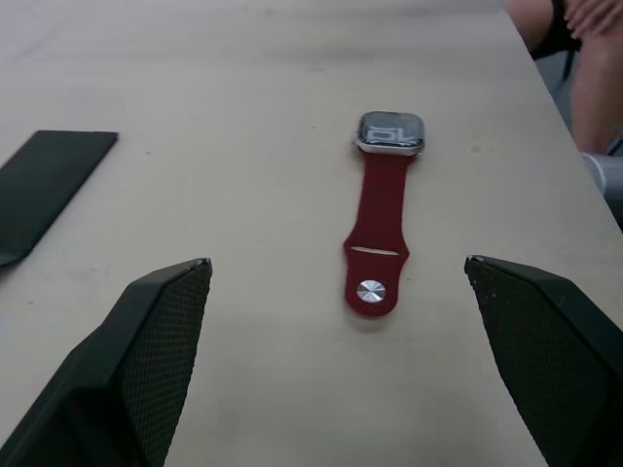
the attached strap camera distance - 7.0 inches
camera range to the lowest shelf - Lowest shelf not visible
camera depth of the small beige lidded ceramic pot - No small beige lidded ceramic pot visible
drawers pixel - No drawers in this image
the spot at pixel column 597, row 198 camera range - 6.8 inches
